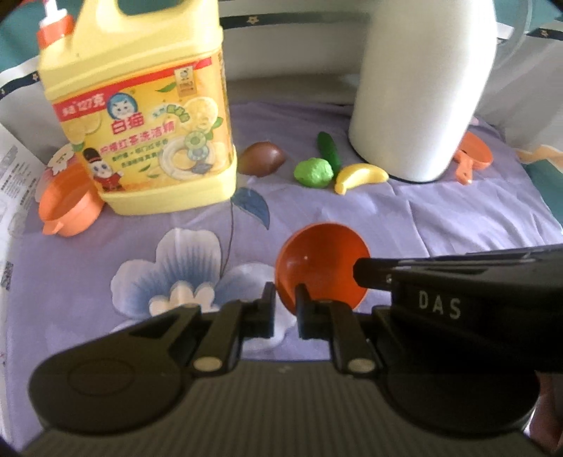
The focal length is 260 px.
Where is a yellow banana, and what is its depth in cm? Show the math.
Pixel: (361, 176)
Opposite edges: (355, 164), (362, 185)
Apparent size = √((362 - 355)² + (185 - 164)²) = 22 px
Actual size ≈ 2.4 cm
Depth = focal length · actual size / apparent size = 260 · 2.4 / 22 = 28.4 cm
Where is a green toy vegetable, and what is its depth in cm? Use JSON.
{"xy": [313, 172], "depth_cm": 25.7}
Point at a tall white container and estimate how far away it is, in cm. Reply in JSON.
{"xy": [419, 88], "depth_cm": 20.4}
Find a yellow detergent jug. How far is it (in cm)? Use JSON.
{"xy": [141, 116], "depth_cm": 15.7}
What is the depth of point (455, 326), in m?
0.060
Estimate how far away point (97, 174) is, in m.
0.191
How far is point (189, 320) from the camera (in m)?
0.083
